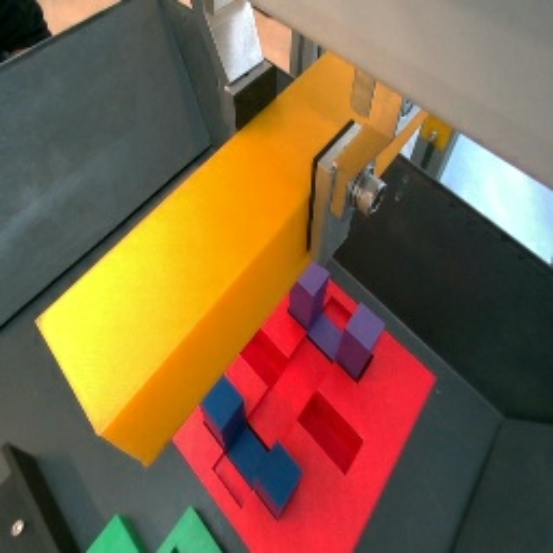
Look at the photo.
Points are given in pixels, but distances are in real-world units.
The distance separating the point at (180, 247) and the point at (212, 299) is roughly 1.9 cm.
Out of the point at (288, 214) and the point at (359, 327), the one further from the camera is the point at (359, 327).
From the look of it, the point at (180, 247) is 10.9 cm from the camera.
The point at (33, 173) sits 46.1 cm from the camera.
The distance from the camera to the point at (212, 299) comes out to 10.1 cm.
The point at (193, 454) is at a depth of 33.8 cm.
Measured from the camera, the point at (221, 415) is 30.0 cm away.
